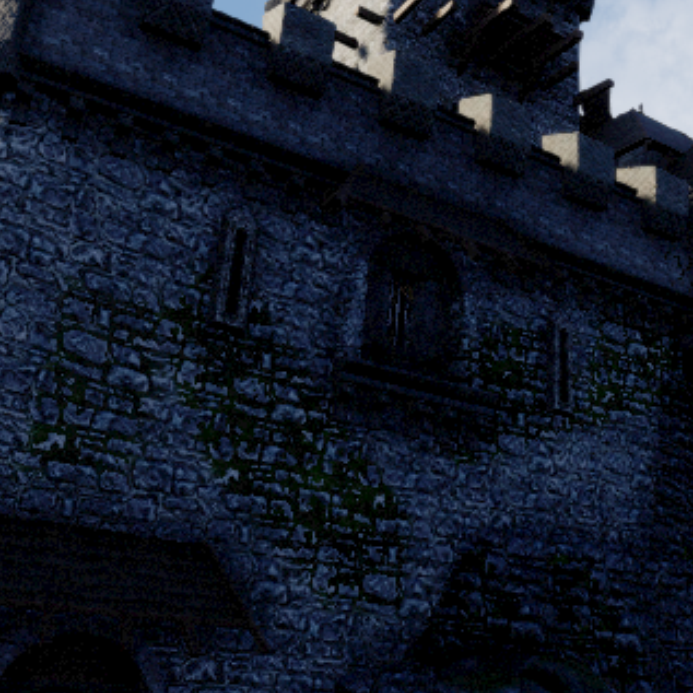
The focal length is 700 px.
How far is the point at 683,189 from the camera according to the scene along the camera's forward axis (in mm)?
22086

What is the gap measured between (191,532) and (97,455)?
7.65 feet

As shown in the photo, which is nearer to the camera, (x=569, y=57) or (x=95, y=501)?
(x=95, y=501)

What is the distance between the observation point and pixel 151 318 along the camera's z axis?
13399 millimetres

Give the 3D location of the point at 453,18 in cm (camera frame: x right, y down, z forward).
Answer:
(400, -1294, 2822)

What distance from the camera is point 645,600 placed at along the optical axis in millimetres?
18745

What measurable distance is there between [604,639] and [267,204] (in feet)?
41.2

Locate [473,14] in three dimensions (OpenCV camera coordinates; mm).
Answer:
(4888, -13454, 29075)

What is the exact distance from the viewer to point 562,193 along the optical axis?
2004 cm

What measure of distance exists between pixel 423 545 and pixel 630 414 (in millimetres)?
7783

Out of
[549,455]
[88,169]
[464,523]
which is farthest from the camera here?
[549,455]

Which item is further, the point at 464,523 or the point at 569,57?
the point at 569,57

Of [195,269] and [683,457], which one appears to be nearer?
[195,269]

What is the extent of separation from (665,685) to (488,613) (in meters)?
5.15

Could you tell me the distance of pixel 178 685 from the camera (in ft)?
40.9

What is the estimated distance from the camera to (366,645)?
14.7 meters

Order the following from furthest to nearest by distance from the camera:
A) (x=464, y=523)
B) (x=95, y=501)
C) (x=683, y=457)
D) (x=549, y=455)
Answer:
1. (x=683, y=457)
2. (x=549, y=455)
3. (x=464, y=523)
4. (x=95, y=501)

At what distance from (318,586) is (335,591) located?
0.42 metres

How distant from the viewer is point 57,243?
1260cm

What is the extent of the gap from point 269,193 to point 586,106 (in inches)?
900

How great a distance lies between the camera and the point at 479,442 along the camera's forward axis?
57.0ft

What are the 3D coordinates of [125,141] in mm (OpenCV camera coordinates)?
(-4550, -4240, 13674)

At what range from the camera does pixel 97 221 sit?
13114mm
